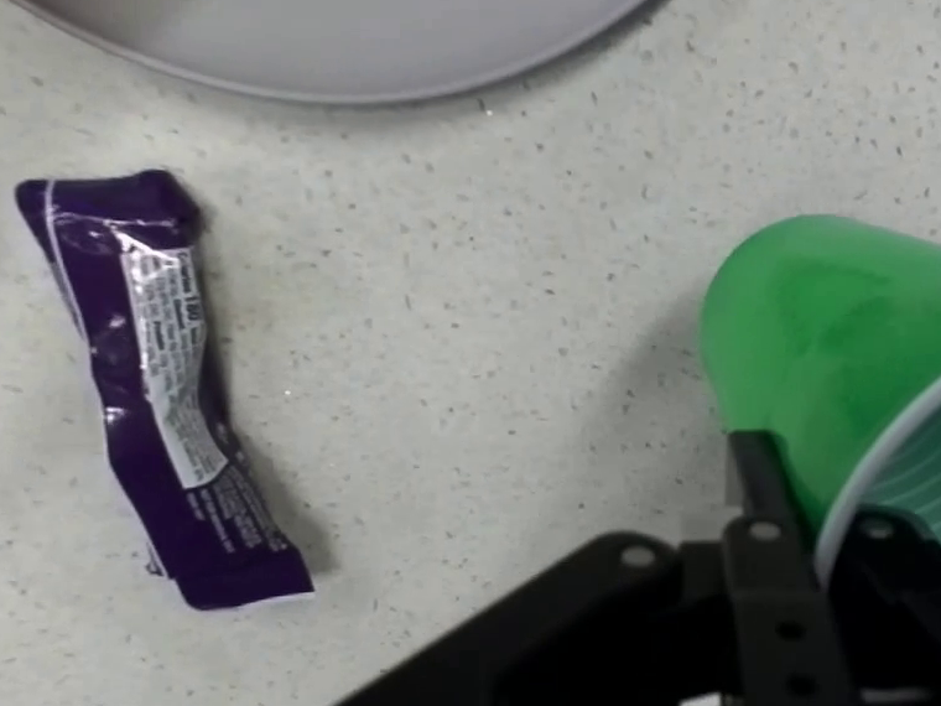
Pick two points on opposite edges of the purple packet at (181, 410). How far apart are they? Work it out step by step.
Physical size ≈ 13.9 cm
Opposite edges: (98, 179), (250, 602)
Apparent size = √((250 - 98)² + (602 - 179)²) = 449 px
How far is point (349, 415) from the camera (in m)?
0.30
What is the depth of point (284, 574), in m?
0.30
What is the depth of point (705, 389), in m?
0.32
